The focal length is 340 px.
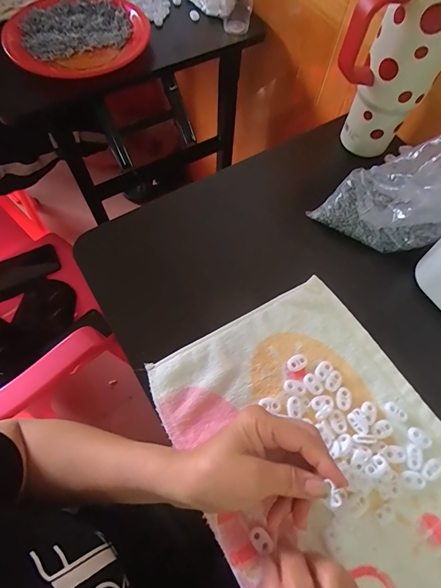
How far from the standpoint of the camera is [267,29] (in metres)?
0.638

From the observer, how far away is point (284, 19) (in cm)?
61.5

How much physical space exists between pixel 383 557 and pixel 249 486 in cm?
15.2

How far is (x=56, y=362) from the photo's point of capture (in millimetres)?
603

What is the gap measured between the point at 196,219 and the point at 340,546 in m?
0.398

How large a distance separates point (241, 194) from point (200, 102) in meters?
0.705

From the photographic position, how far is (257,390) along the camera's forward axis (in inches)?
13.41

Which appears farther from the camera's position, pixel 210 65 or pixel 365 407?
pixel 210 65

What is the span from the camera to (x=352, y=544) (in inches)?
11.47

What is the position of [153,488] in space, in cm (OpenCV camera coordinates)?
(-5.3, 15.5, 27.1)

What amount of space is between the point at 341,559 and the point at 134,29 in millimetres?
804

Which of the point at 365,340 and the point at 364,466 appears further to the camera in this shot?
the point at 365,340

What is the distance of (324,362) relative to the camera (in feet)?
1.152

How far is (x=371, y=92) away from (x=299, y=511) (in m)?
0.459

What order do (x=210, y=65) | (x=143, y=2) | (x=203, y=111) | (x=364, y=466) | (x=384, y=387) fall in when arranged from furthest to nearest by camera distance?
(x=203, y=111), (x=210, y=65), (x=143, y=2), (x=384, y=387), (x=364, y=466)

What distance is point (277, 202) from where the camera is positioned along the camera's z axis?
0.542 metres

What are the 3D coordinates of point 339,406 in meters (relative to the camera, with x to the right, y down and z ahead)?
(0.119, 0.111, 0.333)

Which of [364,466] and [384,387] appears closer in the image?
[364,466]

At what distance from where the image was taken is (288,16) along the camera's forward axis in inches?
23.81

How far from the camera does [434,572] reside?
0.285 m

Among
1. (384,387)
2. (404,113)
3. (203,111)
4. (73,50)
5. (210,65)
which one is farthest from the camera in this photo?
(203,111)

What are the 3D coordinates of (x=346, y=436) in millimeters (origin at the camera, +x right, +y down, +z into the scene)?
(121, 136, 320)

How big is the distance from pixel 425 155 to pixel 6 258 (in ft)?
3.221
